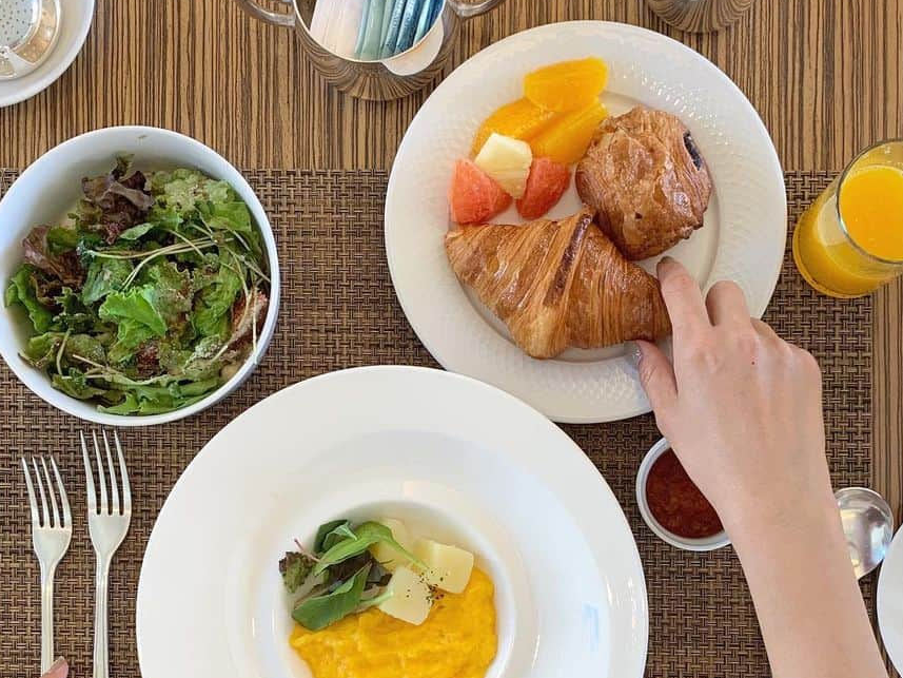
line length the woven placemat near (x=322, y=335) to the croissant near (x=558, y=283) (cm):
13.7
distance from camera to the woven placemat near (x=322, y=335) (cm):
76.3
the croissant near (x=558, y=283) depth from viewpoint (cm):
70.9
depth to the silver fork near (x=105, y=546) (cm):
75.3
the silver fork near (x=105, y=546)–the white salad bowl near (x=54, y=202) distance (cm):
18.1
point (x=456, y=105) depth estimate (cm):
73.9
